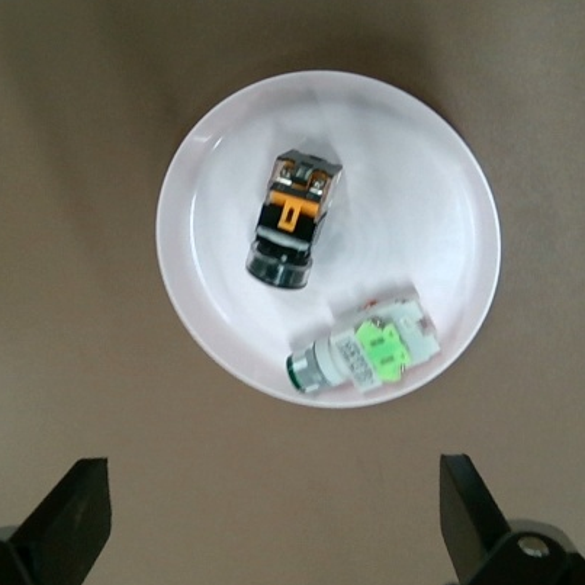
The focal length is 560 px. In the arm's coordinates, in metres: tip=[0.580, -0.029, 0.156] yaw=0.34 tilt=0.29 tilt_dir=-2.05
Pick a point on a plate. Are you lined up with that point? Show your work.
Plate: pixel (412, 215)
Going straight down, the gripper lands at: (348, 281)
Error right in the image ≈ 0.034 m
Error up in the image ≈ 0.039 m
Image right, in the arm's axes = (cos(yaw), sin(yaw)) = (cos(0.34), sin(0.34)) = (0.943, 0.333)
Image up, in the arm's axes = (-sin(yaw), cos(yaw)) = (-0.333, 0.943)
Move = error right × image right + error up × image up = 0.034 × (0.943, 0.333) + 0.039 × (-0.333, 0.943) = (0.019, 0.048) m
Target = tip + move = (0.580, -0.029) + (0.019, 0.048) = (0.599, 0.019) m
Length of the move = √(0.019² + 0.048²) = 0.052 m
Lined up (within 0.02 m)? 0.052 ≥ 0.02, so no
